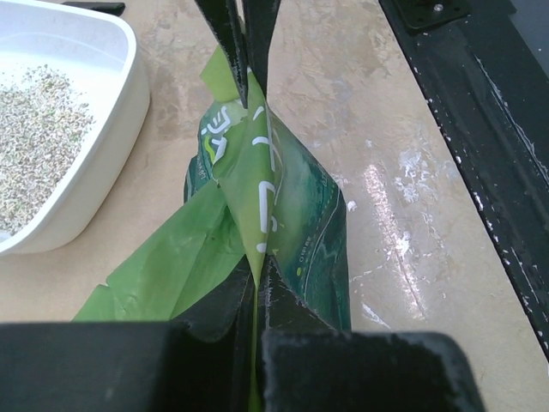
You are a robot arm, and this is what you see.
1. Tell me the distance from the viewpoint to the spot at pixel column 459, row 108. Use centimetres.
Its depth is about 33 cm.
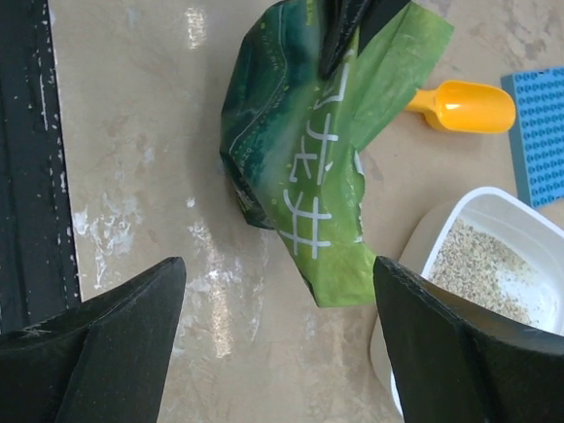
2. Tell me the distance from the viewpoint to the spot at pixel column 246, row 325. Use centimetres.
Its depth is about 40 cm.
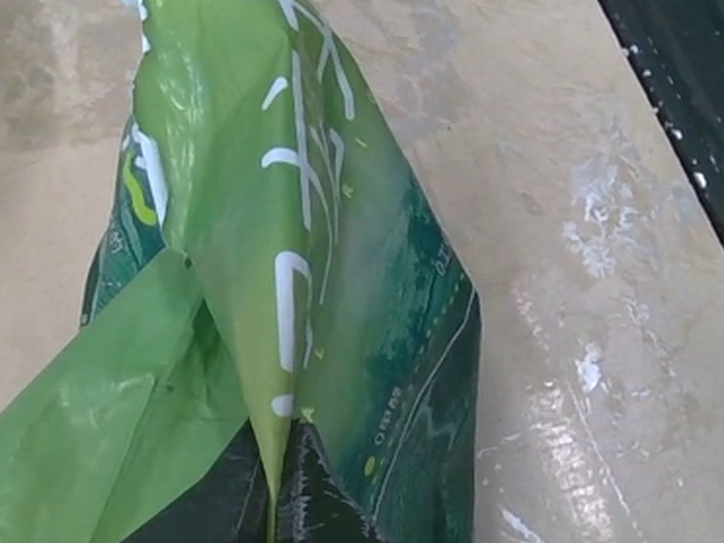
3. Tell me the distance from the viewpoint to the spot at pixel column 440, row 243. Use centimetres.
Its depth is about 20 cm.
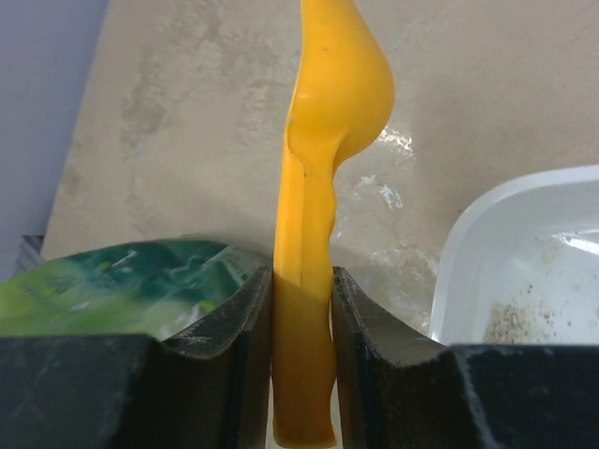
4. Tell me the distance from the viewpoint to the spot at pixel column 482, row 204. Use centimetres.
Its depth is about 21 cm.
